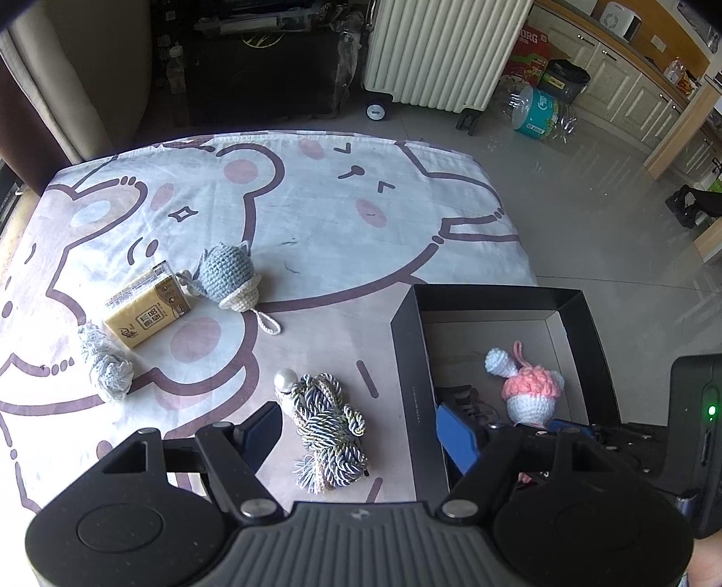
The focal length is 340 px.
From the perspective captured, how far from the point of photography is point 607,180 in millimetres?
989

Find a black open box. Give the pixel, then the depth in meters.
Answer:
(408, 357), 0.271 meters

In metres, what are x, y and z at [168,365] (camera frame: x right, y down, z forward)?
(-0.173, 0.061, 0.265)

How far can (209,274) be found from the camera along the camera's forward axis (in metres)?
0.270

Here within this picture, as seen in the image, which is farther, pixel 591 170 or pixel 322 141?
pixel 591 170

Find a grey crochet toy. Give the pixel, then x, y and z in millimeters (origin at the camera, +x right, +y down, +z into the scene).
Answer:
(228, 275), at (-110, -17, 270)

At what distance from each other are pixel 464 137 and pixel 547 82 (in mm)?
557

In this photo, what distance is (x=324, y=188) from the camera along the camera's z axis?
408mm

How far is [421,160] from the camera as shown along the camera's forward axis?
0.467 meters

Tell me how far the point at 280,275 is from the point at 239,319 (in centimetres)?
6.1

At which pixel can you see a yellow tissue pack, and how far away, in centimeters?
(146,311), 25.1 centimeters

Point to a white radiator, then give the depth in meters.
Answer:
[442,47], 0.655 meters

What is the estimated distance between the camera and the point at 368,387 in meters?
0.287

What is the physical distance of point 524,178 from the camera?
0.821m

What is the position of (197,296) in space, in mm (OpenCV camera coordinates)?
(-158, 0, 305)

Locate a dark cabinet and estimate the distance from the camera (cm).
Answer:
(260,65), 60.4 cm

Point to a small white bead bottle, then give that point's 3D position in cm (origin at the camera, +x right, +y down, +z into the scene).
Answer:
(285, 382), at (-5.8, 6.7, 24.8)

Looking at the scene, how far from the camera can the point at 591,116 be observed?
1.278 metres

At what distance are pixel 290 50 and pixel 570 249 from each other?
2.572ft

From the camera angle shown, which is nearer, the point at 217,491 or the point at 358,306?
the point at 217,491

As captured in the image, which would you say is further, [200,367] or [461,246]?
[461,246]

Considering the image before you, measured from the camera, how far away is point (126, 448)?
70 mm

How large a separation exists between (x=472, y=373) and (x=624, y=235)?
3.039 feet
